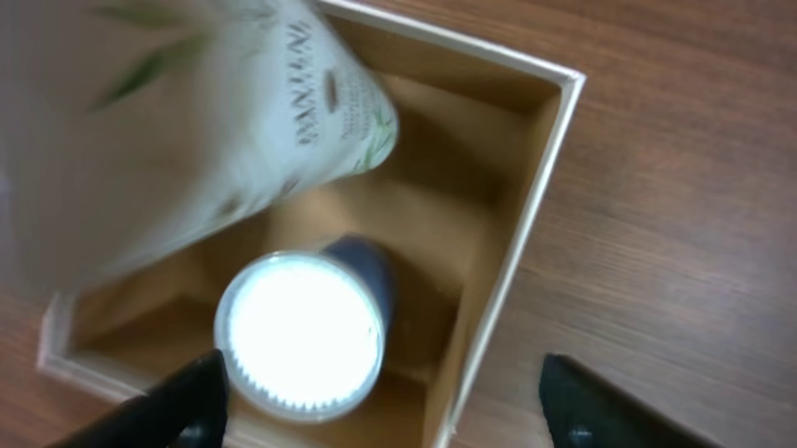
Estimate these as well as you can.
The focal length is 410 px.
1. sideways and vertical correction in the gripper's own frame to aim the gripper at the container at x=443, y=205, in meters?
right 0.029 meters, down 0.022 meters
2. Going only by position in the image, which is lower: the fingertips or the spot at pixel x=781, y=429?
the spot at pixel x=781, y=429
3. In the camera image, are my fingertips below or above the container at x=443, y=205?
below
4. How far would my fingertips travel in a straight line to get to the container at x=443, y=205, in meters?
0.163 meters
